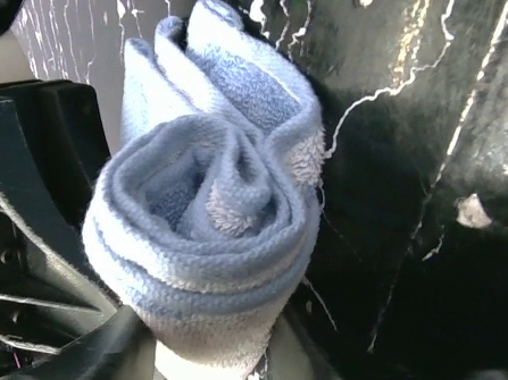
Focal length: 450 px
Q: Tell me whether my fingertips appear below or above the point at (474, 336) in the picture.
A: Above.
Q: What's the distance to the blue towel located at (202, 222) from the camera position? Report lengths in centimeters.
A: 9.6 centimeters.
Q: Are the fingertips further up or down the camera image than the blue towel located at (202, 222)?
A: Down.
